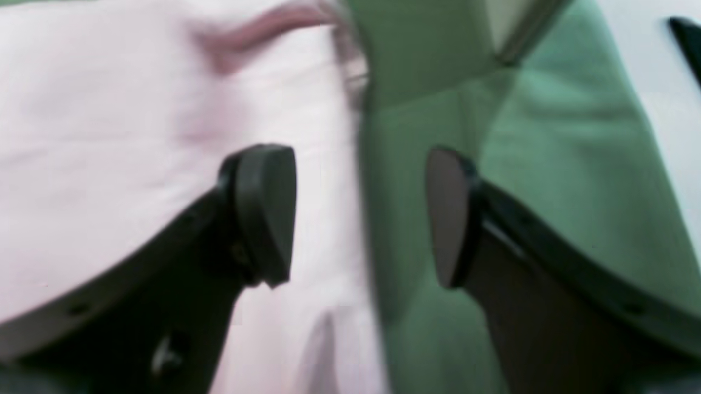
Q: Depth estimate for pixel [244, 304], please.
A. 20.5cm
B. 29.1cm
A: A
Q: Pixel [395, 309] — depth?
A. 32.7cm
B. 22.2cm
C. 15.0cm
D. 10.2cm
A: B
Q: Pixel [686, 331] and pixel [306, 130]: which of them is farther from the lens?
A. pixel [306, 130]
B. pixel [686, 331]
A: A
